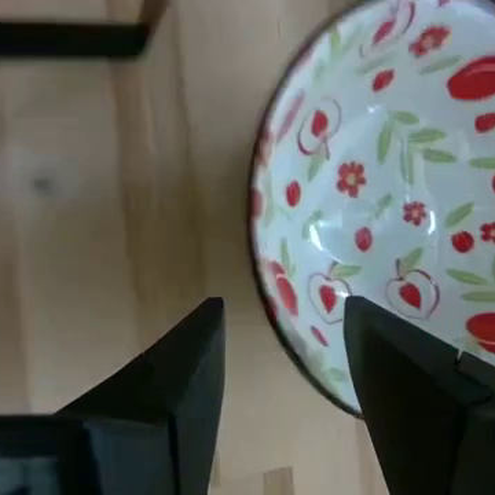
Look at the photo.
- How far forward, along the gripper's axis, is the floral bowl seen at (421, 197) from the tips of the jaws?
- 0.072 meters
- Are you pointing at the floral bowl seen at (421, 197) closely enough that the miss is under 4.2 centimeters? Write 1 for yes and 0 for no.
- 0
